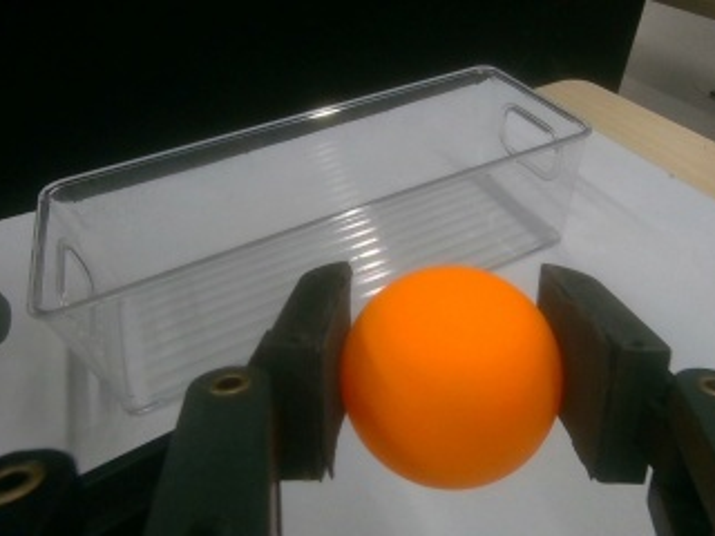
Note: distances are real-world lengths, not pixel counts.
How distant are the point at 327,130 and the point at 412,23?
88.4cm

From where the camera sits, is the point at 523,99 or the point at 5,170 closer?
the point at 523,99

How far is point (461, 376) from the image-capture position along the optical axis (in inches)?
2.69

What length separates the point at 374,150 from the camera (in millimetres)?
305

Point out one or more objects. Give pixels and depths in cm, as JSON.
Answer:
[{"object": "orange ball", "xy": [452, 371], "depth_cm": 6.9}]

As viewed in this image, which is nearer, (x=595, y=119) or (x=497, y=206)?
(x=497, y=206)

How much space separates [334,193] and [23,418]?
0.651 ft

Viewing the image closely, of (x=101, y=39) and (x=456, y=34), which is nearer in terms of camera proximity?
(x=101, y=39)

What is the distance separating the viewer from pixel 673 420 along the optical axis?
0.06m

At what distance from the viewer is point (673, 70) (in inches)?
74.96

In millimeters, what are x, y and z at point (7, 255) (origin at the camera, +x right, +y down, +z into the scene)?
(-224, -8, 331)

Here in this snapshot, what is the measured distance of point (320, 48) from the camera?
38.82 inches

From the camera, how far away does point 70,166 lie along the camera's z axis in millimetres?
945

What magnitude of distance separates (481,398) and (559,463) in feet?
0.50

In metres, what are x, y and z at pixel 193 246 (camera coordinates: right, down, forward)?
(-0.097, -0.013, 0.297)

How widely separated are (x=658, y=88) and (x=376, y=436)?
2.23 m

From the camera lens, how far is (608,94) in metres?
0.45

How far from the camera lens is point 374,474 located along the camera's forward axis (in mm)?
199
